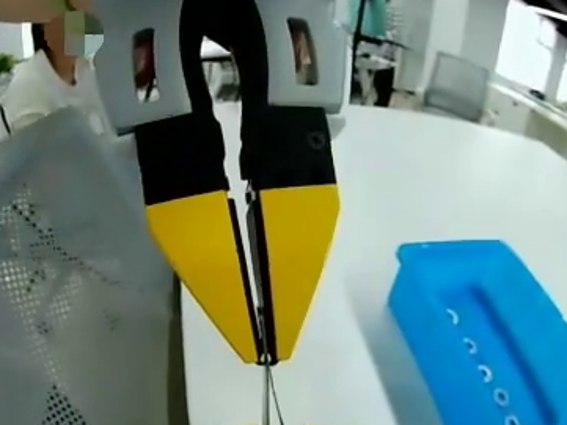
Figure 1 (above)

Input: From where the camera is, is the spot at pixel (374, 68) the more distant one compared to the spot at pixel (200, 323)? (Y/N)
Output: Y
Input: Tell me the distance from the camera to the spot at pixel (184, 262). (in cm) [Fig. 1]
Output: 7.6
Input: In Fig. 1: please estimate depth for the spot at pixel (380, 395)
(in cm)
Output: 17.9
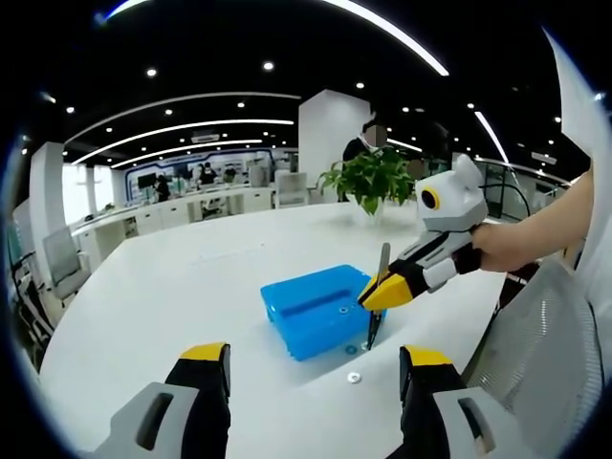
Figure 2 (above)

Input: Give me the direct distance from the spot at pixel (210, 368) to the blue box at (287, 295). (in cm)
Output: 24.1
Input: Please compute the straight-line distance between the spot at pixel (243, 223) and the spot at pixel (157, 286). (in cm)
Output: 56.6
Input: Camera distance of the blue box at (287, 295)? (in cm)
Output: 31.1
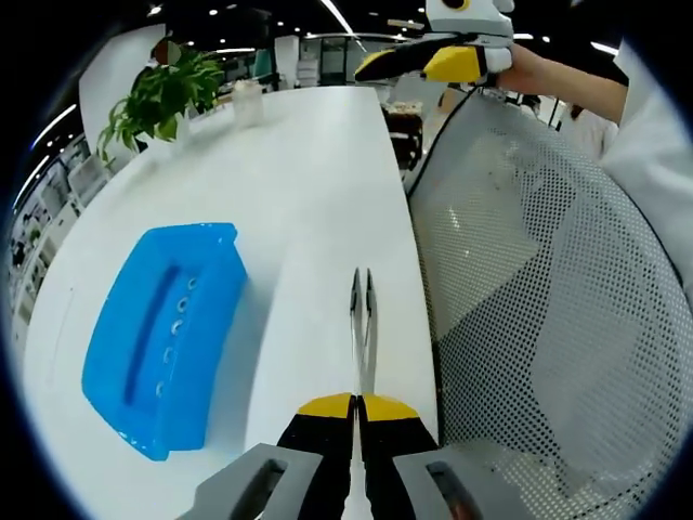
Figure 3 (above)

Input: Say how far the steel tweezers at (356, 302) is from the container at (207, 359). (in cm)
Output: 11.8
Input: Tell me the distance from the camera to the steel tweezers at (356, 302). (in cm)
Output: 17.5
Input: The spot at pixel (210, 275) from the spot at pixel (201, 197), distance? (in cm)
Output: 22.9
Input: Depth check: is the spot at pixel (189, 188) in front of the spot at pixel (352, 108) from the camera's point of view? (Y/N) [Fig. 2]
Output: N
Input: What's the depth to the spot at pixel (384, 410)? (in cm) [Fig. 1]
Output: 17.0
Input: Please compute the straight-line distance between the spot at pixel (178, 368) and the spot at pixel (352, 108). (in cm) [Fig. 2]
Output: 379.3
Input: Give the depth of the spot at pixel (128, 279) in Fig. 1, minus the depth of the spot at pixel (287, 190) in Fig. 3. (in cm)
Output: -4.6
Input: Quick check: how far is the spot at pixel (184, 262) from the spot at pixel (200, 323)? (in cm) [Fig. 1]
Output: 15.8
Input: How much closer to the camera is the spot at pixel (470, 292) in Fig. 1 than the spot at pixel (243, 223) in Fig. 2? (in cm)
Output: 63.1
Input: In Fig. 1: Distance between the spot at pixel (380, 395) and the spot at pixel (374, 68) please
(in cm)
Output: 221.4
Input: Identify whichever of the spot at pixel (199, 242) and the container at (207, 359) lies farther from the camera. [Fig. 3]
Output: spot at pixel (199, 242)
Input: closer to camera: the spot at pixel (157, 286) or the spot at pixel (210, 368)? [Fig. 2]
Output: spot at pixel (210, 368)
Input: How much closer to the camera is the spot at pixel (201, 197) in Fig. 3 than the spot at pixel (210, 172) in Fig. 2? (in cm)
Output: 412.2
